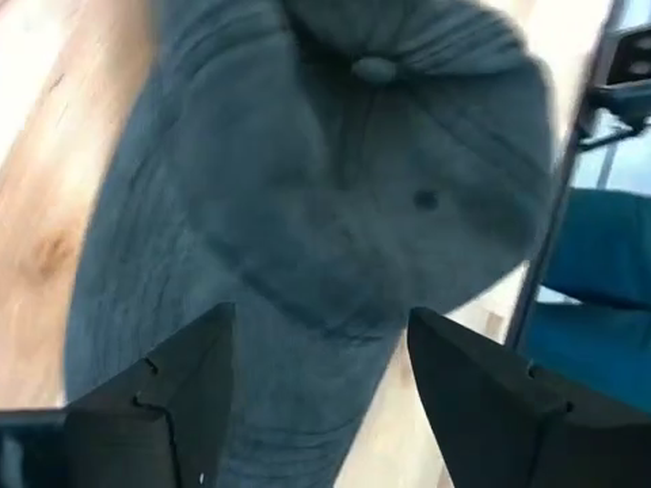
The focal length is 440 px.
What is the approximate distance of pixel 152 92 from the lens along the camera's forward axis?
153mm

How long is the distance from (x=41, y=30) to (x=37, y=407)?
128mm

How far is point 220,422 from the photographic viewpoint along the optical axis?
0.281ft

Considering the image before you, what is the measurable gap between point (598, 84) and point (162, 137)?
29.1 centimetres

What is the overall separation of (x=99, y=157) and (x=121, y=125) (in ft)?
0.047

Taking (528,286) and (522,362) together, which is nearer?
(522,362)

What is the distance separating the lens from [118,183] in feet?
0.493

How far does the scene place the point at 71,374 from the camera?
14.8 centimetres

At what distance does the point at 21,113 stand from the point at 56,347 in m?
0.081

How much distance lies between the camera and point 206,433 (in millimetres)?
77

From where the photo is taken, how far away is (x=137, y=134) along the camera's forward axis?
0.497ft

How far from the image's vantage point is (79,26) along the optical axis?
14.3 centimetres

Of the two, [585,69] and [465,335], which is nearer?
[465,335]

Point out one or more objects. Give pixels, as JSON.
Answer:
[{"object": "dark grey cap", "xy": [312, 204]}]

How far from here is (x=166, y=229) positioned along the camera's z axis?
15.9 cm

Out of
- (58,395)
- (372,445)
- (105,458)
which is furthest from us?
(372,445)

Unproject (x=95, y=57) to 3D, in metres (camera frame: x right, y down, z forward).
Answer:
(-0.080, -0.065, 0.146)

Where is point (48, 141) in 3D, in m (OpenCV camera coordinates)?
(-0.093, -0.035, 0.140)
